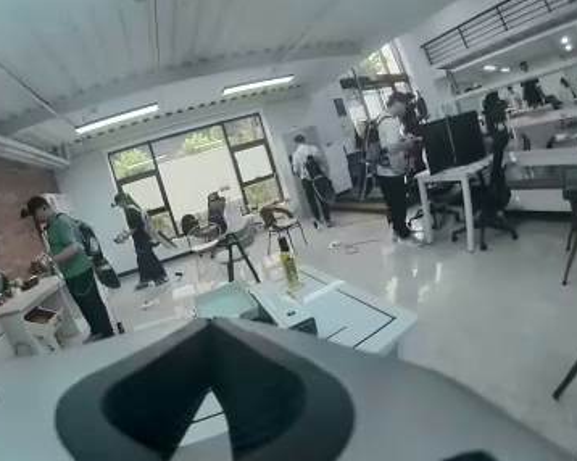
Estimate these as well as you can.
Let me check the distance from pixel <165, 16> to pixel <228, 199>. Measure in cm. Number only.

315

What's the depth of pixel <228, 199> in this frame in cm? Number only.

434

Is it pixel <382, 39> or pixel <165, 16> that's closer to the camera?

pixel <165, 16>

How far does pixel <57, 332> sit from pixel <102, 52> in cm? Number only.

328

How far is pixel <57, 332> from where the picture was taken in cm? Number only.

196

